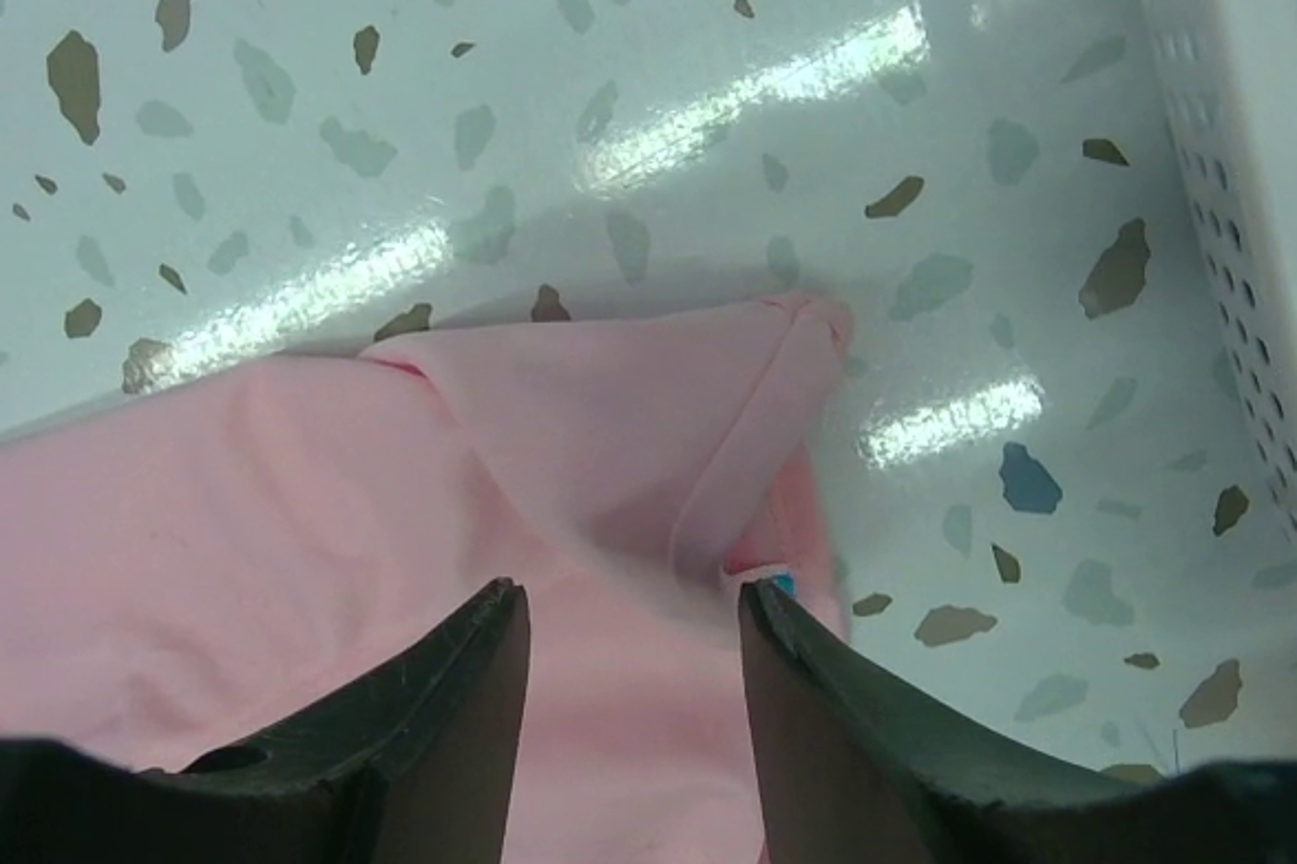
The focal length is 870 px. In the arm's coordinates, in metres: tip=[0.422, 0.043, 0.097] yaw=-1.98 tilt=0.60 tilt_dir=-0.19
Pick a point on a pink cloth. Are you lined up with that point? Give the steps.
Pink cloth: at (146, 580)
Going straight down, the gripper lands at: (675, 486)
Offset right in the image ≈ -0.157 m
Offset up in the image ≈ -0.038 m
Image right, in the arm's axes = (cos(yaw), sin(yaw)) = (cos(-1.98), sin(-1.98)) = (-0.398, -0.917)
Image up, in the arm's axes = (-sin(yaw), cos(yaw)) = (0.917, -0.398)
Move = offset right × image right + offset up × image up = -0.157 × (-0.398, -0.917) + (-0.038) × (0.917, -0.398) = (0.028, 0.159) m
Target = tip + move = (0.422, 0.043) + (0.028, 0.159) = (0.450, 0.202) m
Length of the move = √(0.028² + 0.159²) = 0.161 m
Lined up (within 0.02 m)? 0.161 ≥ 0.02, so no
